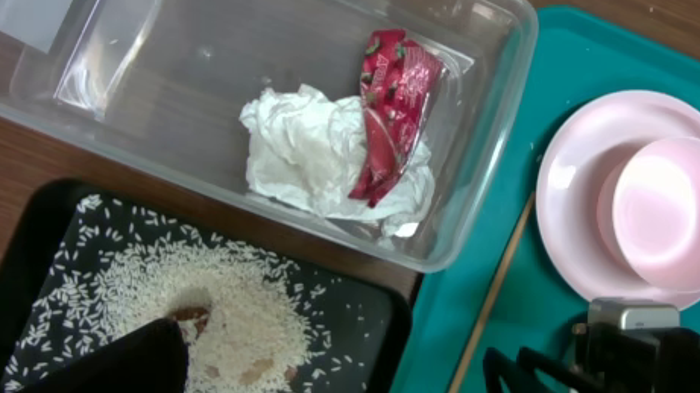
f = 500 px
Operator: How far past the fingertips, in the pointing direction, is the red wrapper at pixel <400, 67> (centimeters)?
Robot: Close to 28.6 centimeters.
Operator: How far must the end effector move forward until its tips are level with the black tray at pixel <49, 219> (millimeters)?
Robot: Roughly 230 millimeters ahead of the tips.
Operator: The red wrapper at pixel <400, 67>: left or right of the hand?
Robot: Going by the photo, left.
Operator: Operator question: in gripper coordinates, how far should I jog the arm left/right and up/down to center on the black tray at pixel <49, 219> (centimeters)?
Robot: Move the gripper 27.0 centimeters to the left and 11.3 centimeters down.
